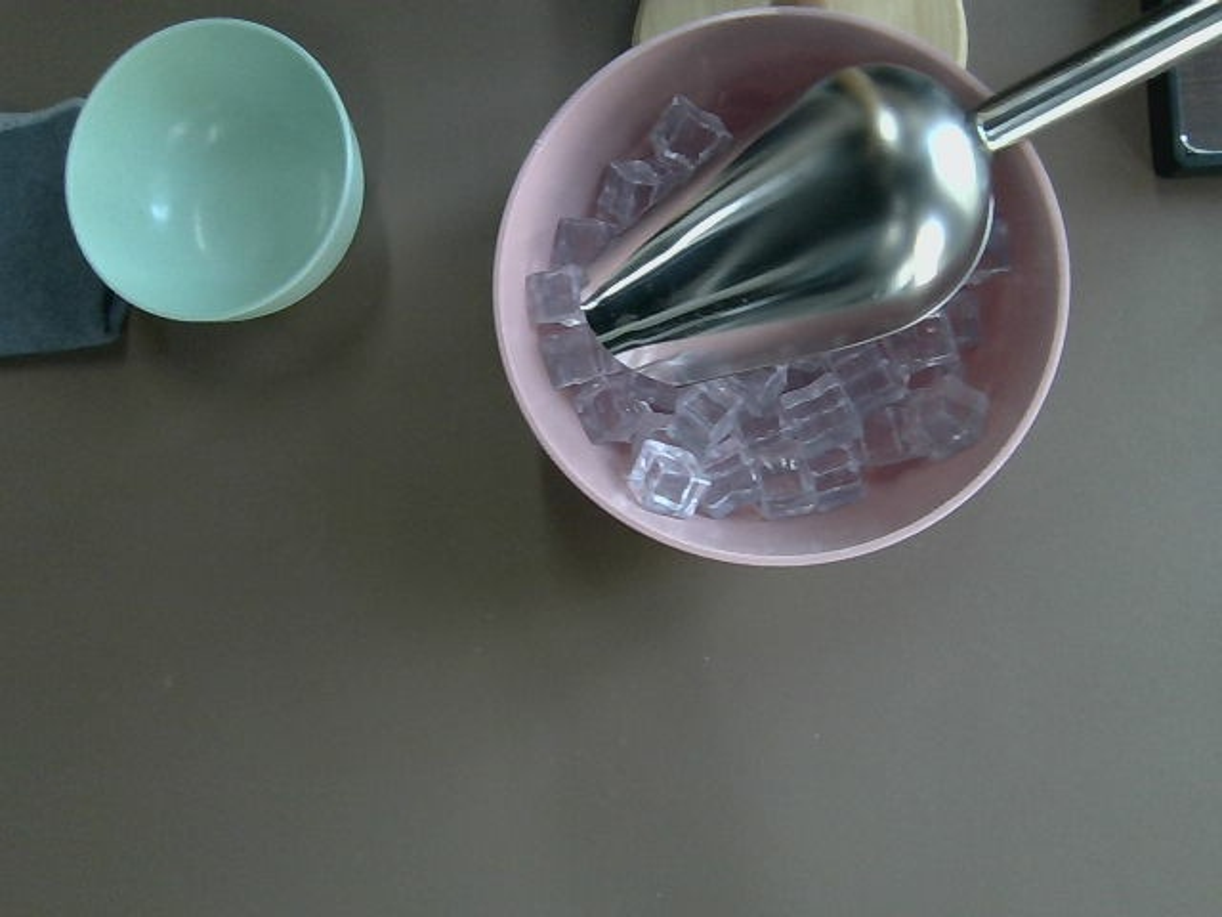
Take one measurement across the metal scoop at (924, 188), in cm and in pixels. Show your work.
Physical size ≈ 8.0 cm
Opposite edges: (835, 74), (977, 256)
Size in pixels = sqrt((977 - 835)^2 + (256 - 74)^2) = 231 px
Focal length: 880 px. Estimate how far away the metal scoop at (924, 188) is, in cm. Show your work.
Depth = focal length * physical size / size in pixels = 880 * 8.0 / 231 = 30.5 cm
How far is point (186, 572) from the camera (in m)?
0.435
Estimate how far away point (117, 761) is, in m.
0.434
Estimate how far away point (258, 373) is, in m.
0.436
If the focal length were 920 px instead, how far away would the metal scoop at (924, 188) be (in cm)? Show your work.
Depth = focal length * physical size / size in pixels = 920 * 8.0 / 231 = 31.9 cm
